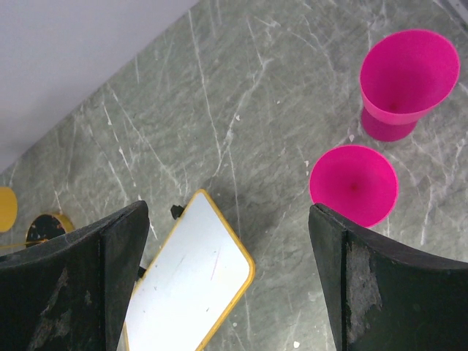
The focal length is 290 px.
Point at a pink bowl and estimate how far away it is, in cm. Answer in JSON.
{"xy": [353, 179], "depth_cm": 37.1}
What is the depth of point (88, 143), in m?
0.648
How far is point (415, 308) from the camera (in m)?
0.064
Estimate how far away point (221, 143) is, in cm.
52.0
